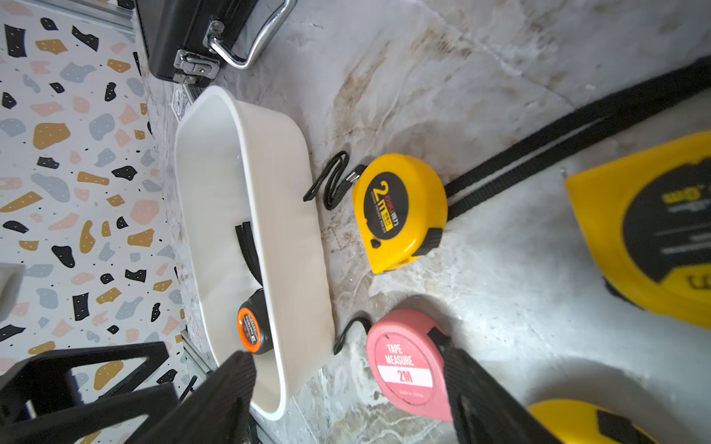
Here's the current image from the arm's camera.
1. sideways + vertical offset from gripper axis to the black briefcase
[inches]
Slide 6 in left and 5 in up.
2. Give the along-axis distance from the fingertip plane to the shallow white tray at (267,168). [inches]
Around 4 in to go.
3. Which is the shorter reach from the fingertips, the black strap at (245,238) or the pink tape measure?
The nearer one: the pink tape measure.
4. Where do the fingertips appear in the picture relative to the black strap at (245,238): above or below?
The fingertips appear below the black strap at (245,238) in the picture.
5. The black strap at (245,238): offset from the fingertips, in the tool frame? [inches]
Go 5 in left, 3 in down and 8 in forward.
